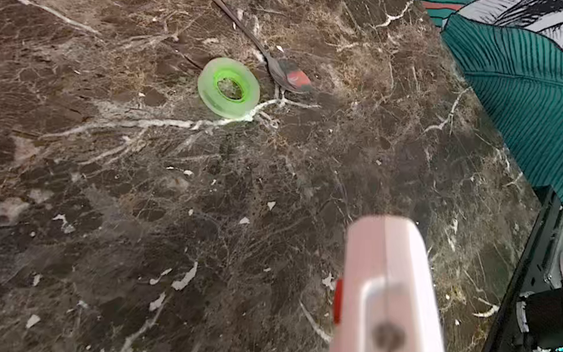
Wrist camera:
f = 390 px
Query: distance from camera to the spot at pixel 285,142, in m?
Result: ~0.382 metres
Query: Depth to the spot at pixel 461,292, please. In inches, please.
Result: ~17.0 inches
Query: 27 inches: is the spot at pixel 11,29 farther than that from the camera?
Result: no
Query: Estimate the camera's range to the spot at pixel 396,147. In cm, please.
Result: ~46.4 centimetres
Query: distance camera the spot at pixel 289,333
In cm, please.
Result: ~32.0 centimetres
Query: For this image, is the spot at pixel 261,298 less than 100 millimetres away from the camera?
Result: no
